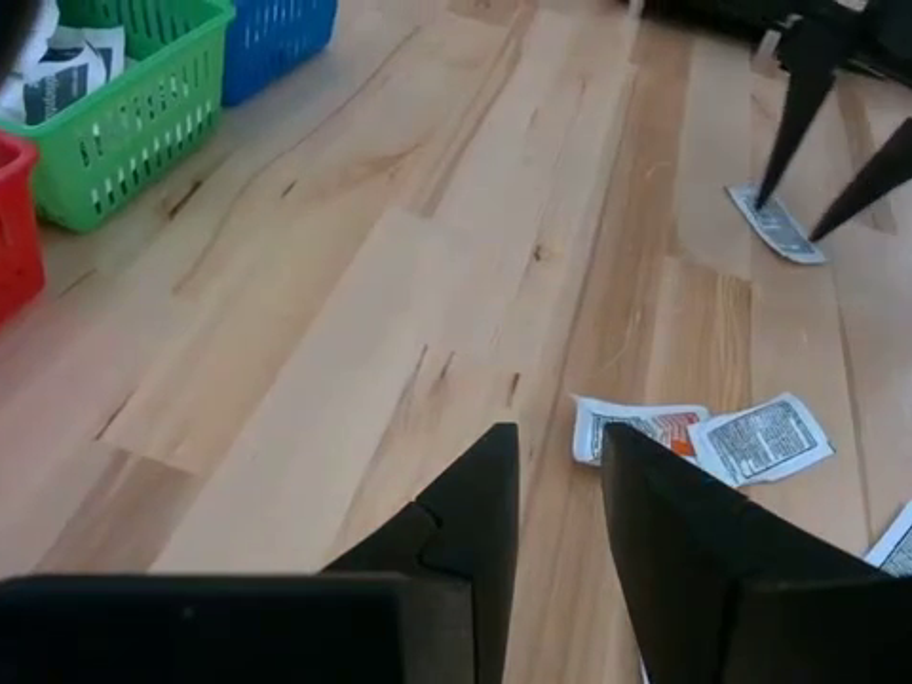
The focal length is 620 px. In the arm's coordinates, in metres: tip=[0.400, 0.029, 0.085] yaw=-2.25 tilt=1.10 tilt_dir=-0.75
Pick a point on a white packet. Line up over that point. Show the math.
White packet: at (762, 443)
Spot straight below the gripper: (502, 631)
Offset right in the picture ~ 0.099 m
Offset up in the picture ~ 0.073 m
Picture right, in the arm's axes = (cos(yaw), sin(yaw)) = (cos(-2.25), sin(-2.25)) = (-0.628, -0.778)
Picture up, in the arm's axes = (-sin(yaw), cos(yaw)) = (0.778, -0.628)
Move = offset right * picture right + offset up * picture up = 0.099 * (-0.628, -0.778) + 0.073 * (0.778, -0.628) = (-0.005, -0.123) m
New position = tip + move = (0.400, 0.029) + (-0.005, -0.123) = (0.395, -0.094) m
Distance to move = sqrt((-0.005)**2 + (-0.123)**2) = 0.123 m
Already lined up (within 0.02 m)? 0.123 >= 0.02, so no
